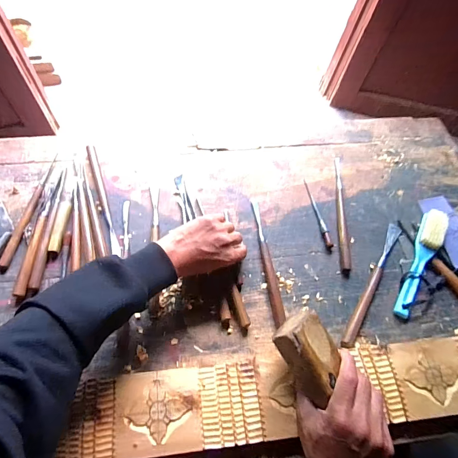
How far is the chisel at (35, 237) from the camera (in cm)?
55.2
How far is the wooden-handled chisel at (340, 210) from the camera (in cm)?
60.6
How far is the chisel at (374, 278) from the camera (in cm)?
54.0
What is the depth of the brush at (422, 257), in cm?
54.9
